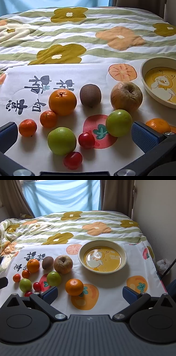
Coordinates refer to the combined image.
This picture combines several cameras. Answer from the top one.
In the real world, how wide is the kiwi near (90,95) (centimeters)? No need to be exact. Around 5 centimeters
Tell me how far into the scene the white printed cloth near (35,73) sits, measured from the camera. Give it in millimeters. Around 495 millimeters
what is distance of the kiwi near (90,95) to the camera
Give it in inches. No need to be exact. Around 15 inches
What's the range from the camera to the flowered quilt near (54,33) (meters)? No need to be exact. Around 1.07 meters
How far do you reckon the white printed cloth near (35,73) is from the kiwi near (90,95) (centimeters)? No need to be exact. Around 19 centimeters
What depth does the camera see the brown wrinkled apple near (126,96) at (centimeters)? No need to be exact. Around 34 centimeters
